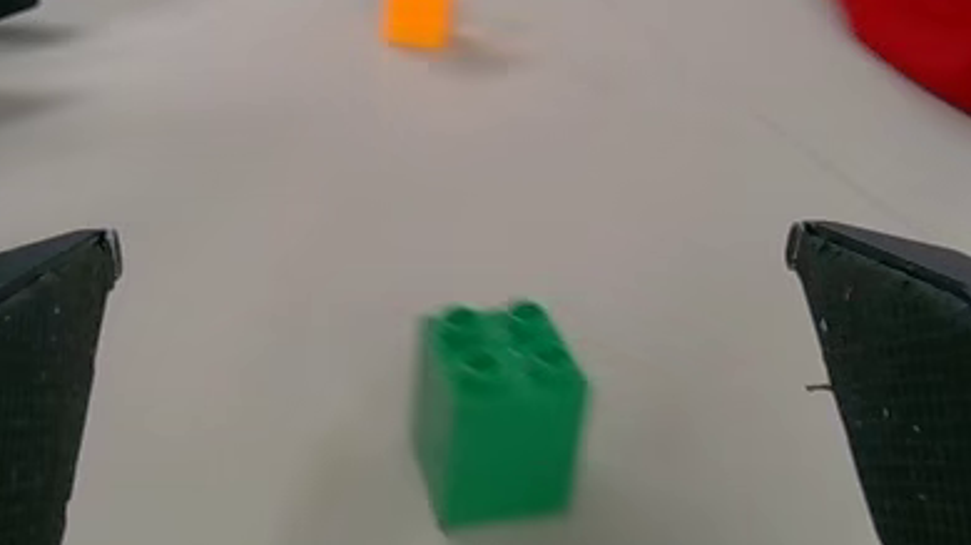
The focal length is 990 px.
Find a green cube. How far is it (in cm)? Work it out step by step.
Pixel: (501, 409)
Edge pixels: (501, 307), (501, 521)
Size in the image = 521 - 307 = 214 px
Actual size ≈ 4.9 cm
Distance from the camera = focal length * actual size / size in the image = 990 * 4.9 / 214 = 22.7 cm
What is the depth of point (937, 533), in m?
0.077
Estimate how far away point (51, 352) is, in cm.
8.3
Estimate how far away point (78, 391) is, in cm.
8.9
